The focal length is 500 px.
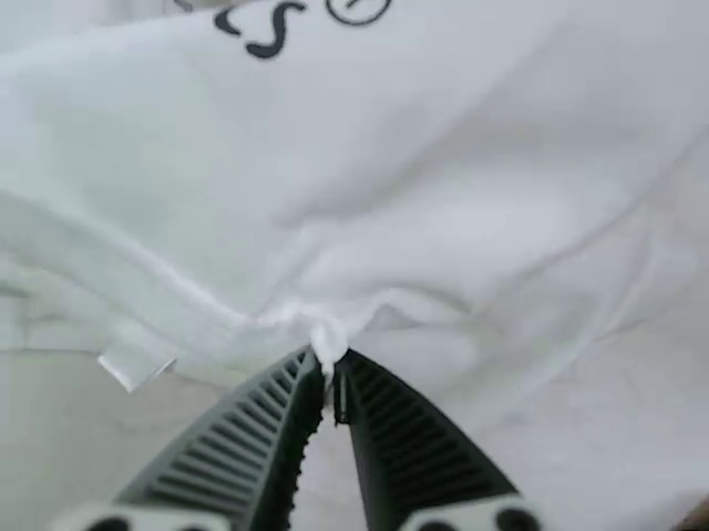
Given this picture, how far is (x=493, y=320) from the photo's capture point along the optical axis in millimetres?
171

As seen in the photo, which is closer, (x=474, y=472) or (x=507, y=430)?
(x=474, y=472)

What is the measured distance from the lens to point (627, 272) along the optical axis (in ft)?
0.543

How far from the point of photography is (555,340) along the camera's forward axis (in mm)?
174

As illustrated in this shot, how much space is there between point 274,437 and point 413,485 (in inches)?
1.10

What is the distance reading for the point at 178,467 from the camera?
0.295 ft

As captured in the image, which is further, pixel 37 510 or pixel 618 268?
pixel 37 510

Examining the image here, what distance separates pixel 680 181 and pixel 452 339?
8.7cm

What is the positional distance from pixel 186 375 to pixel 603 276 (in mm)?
148

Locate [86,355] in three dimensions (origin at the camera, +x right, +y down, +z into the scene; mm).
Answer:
(-95, 32, 177)

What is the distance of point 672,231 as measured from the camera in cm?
16.4

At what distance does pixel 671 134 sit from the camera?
149mm

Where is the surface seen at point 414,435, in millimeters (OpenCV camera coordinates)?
(12, 34, 100)

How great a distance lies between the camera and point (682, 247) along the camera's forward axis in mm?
167

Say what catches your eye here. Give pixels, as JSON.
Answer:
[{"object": "white shirt", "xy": [366, 221]}]

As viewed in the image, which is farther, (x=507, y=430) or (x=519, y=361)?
(x=507, y=430)

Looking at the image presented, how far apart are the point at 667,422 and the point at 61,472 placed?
9.73 inches

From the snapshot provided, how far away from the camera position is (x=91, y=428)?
0.637 feet
